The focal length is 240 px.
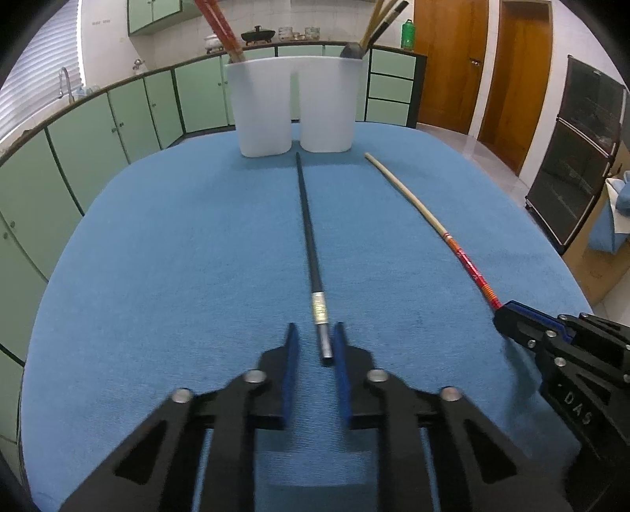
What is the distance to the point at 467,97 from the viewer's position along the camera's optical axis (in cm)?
176.1

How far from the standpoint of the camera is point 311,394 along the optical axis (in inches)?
4.26

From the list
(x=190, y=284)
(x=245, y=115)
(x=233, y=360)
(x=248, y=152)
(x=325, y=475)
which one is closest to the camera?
(x=325, y=475)

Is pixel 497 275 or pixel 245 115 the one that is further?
pixel 245 115

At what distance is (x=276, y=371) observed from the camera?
0.085 m

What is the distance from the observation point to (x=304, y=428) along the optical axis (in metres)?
0.097

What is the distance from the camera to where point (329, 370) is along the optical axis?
11.6cm

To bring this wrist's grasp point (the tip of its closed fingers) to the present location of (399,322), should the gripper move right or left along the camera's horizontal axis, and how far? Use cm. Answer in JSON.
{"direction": "right", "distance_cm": 5.0}

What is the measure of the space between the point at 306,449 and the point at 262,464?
0.90 inches

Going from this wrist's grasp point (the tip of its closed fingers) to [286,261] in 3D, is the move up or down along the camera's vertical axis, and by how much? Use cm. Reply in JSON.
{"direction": "up", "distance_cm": 3.9}

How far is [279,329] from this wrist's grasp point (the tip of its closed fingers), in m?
0.020

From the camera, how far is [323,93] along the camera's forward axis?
211 millimetres

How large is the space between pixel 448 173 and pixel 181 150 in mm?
396

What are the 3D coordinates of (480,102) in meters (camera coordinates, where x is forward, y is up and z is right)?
(1.719, 1.834, 1.845)

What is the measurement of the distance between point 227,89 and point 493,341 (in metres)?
2.246

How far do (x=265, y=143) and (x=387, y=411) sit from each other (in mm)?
281

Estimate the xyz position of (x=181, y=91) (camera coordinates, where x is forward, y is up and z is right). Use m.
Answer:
(1.448, 1.548, -1.168)

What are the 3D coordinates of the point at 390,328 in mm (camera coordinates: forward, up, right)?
(131, -35, 44)

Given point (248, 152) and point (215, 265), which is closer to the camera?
point (215, 265)

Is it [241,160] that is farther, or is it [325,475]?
[241,160]

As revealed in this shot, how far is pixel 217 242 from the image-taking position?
0.174 meters

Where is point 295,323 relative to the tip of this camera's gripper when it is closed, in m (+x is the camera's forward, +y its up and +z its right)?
(0.003, 0.004, -0.011)

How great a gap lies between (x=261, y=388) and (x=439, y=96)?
2.917 metres

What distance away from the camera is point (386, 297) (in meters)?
0.145

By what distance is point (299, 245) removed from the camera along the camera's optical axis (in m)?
0.172

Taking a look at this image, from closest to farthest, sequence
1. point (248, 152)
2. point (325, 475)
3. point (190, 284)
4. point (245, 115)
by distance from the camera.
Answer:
point (325, 475)
point (190, 284)
point (245, 115)
point (248, 152)

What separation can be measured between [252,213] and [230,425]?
0.561 feet
